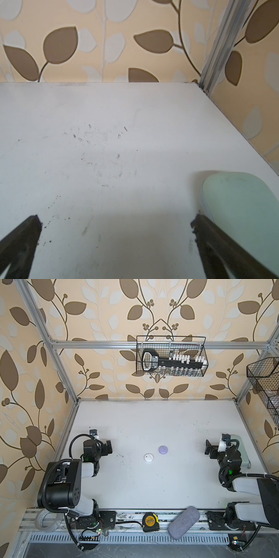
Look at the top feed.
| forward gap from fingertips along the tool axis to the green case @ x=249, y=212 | 0.04 meters |
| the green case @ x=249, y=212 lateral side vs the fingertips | Right |
